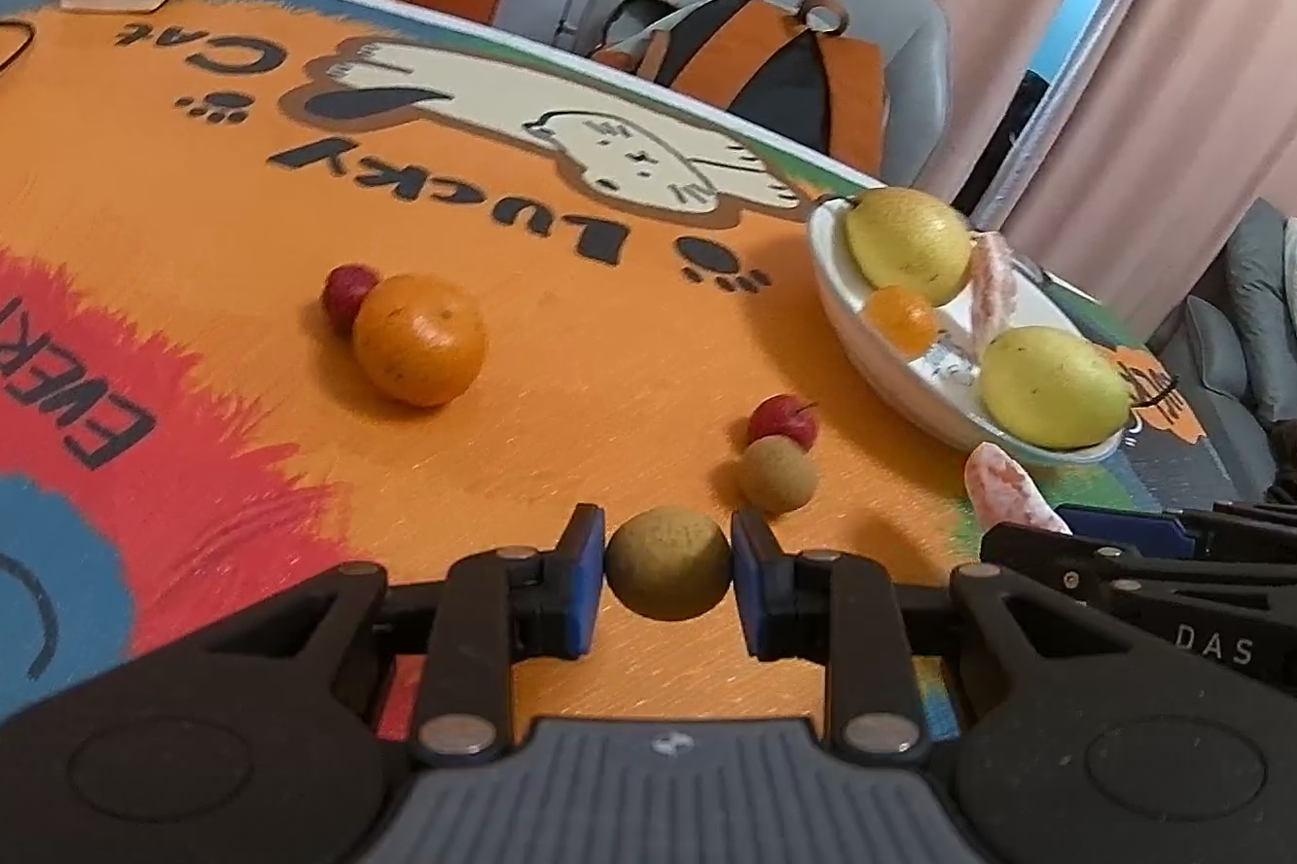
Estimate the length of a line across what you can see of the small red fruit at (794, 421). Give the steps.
Physical span: about 2.6 cm
Edge pixels: (750, 416), (819, 425)
Span in pixels = sqrt((819 - 750)^2 + (425 - 416)^2) = 70 px
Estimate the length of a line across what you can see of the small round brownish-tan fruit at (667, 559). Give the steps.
Physical span: about 2.3 cm
Edge pixels: (667, 507), (667, 620)
Span in pixels = 620 - 507 = 113 px
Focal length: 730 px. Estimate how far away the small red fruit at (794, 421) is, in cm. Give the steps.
Depth = focal length * physical span / span in pixels = 730 * 2.6 / 70 = 27.1 cm
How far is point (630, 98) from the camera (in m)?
0.510
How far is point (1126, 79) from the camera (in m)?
1.411
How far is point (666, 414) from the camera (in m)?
0.274
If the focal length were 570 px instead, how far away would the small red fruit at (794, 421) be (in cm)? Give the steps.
Depth = focal length * physical span / span in pixels = 570 * 2.6 / 70 = 21.2 cm
